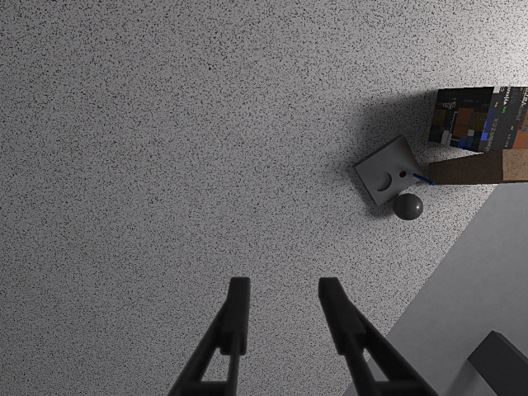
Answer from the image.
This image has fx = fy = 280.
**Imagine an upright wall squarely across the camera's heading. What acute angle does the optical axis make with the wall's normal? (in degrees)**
70

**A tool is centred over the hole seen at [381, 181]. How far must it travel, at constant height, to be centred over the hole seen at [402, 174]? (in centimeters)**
3.1

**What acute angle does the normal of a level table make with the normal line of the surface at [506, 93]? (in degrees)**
0

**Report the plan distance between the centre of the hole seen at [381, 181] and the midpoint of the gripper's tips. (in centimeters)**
17.8

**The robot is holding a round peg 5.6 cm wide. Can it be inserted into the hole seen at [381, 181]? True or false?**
False.

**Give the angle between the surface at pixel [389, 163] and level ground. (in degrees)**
0

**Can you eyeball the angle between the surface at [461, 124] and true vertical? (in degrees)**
0

